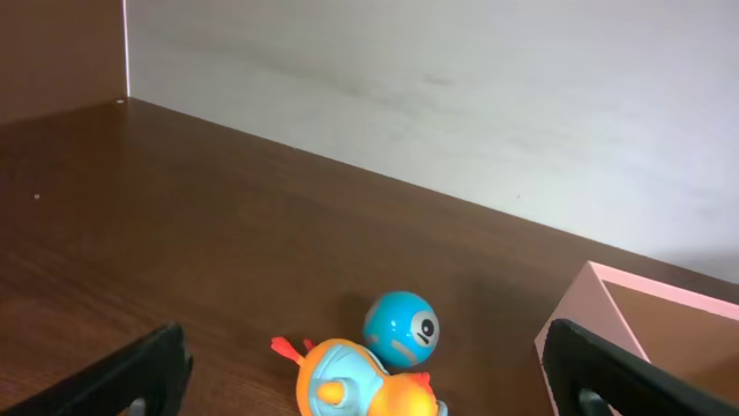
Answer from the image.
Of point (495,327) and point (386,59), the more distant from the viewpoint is point (386,59).
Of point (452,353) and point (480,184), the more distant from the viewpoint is point (480,184).
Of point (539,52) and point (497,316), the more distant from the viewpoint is point (539,52).
